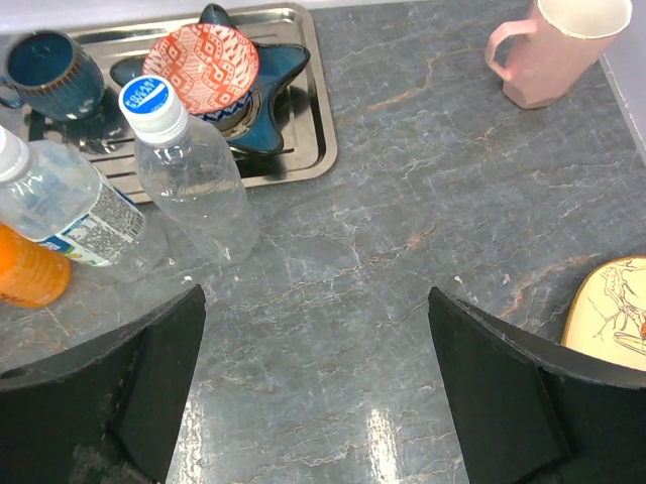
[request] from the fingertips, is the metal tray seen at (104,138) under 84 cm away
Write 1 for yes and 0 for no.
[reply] 1
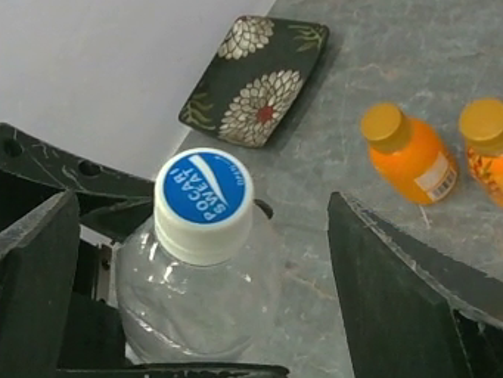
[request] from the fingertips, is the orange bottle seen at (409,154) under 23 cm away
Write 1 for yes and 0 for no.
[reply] 0
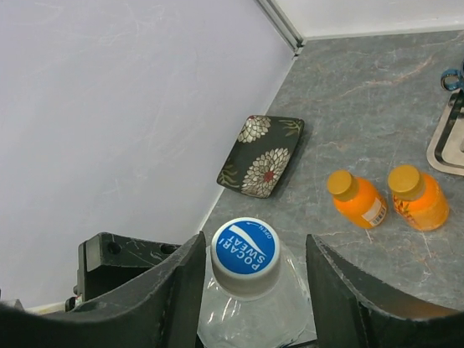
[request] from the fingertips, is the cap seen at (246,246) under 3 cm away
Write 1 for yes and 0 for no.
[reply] 1
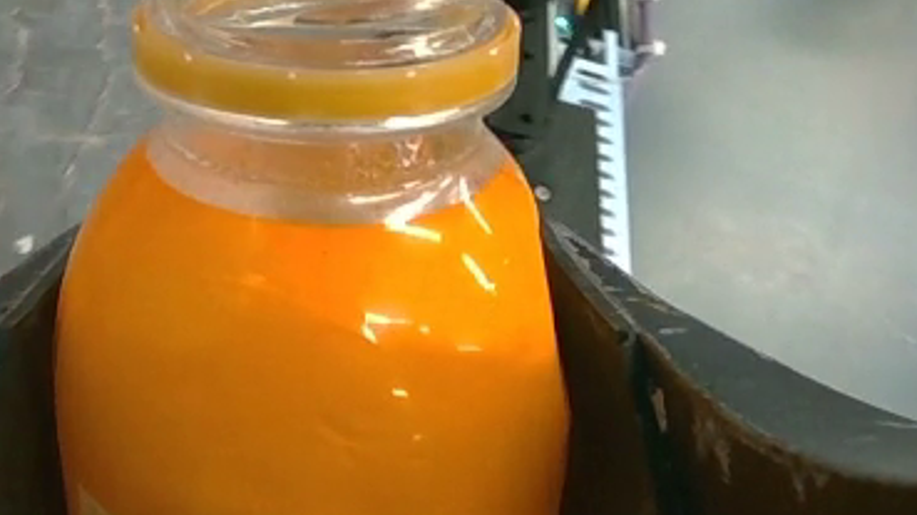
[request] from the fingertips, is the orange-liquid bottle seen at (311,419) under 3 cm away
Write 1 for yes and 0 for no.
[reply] 0
